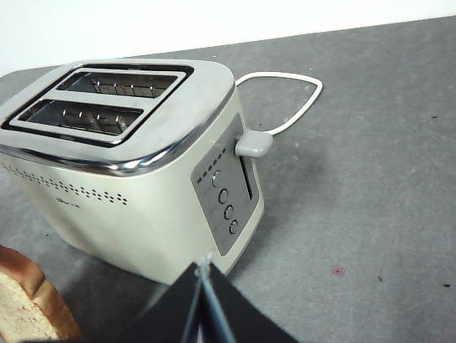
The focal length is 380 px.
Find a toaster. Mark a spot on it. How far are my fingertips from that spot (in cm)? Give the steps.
Where the fingertips would meet: at (208, 269), depth ≈ 13.4 cm
Toaster: at (132, 151), depth ≈ 26.8 cm
Forward = object depth - fingertip depth = 26.8 - 13.4 = 13.4 cm
Right of the fingertips ≈ -5.4 cm
Down from the fingertips ≈ -5.8 cm
Straight-line distance = sqrt(forward^2 + right^2 + down^2) = sqrt(13.4^2 + (-5.4)^2 + (-5.8)^2) = 15.6 cm
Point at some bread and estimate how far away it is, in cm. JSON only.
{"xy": [7, 285], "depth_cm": 26.5}
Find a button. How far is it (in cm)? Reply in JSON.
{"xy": [223, 195], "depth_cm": 32.4}
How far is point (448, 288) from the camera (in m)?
0.32
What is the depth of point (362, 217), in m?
0.40
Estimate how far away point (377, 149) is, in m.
0.46
